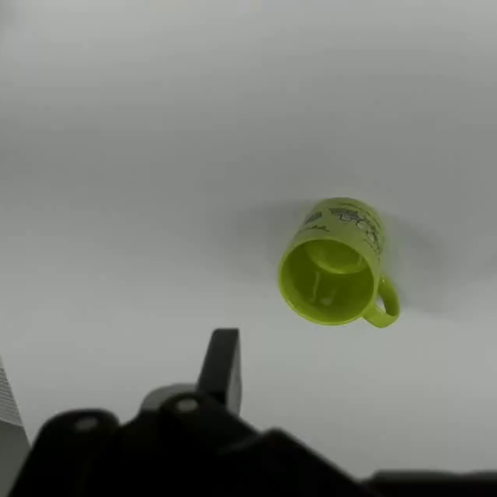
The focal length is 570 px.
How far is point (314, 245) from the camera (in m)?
0.561
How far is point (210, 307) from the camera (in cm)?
65.1
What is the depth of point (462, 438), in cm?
66.7
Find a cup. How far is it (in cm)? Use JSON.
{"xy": [333, 280], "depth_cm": 56.4}
